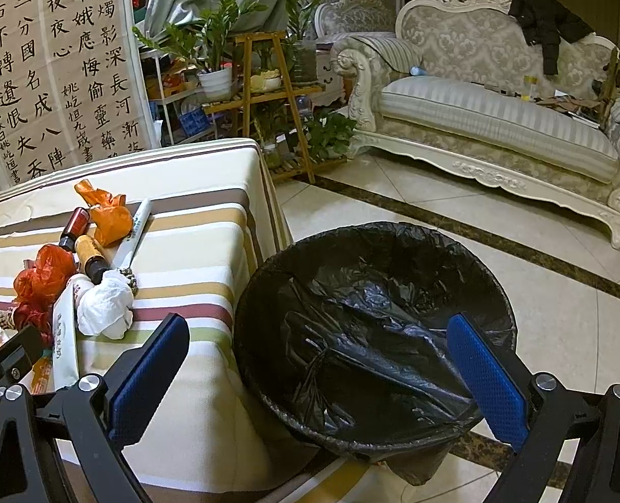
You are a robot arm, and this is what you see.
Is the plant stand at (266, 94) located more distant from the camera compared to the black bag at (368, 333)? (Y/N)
Y.
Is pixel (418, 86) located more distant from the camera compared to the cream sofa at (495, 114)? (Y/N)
Y.
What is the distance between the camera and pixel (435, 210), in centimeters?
132.6 cm.
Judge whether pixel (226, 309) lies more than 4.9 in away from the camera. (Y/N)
Y.
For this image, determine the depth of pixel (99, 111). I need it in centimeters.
86.2 cm.
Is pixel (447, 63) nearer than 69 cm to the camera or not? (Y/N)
N.
